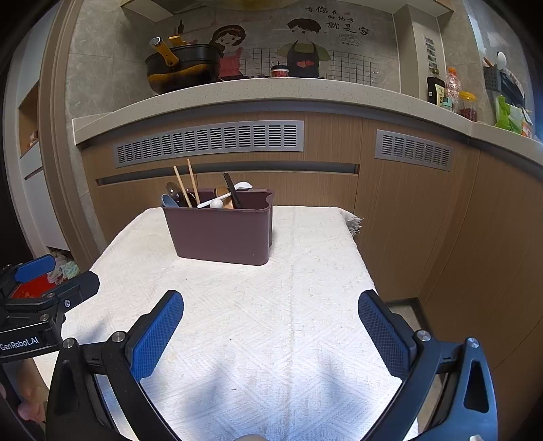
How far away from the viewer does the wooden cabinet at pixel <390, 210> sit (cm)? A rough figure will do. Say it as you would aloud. fifty-five centimetres
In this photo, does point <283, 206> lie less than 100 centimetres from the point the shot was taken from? yep
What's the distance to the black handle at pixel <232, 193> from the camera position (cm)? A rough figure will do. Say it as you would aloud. thirty-six centimetres
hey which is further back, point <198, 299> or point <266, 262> point <266, 262>
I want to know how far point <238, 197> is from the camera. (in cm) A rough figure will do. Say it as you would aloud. thirty-seven centimetres
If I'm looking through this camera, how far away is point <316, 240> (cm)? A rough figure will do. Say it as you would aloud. forty-two centimetres
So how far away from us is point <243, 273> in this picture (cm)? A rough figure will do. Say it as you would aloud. thirty-three centimetres
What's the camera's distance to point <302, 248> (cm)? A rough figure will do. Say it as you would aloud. thirty-nine centimetres
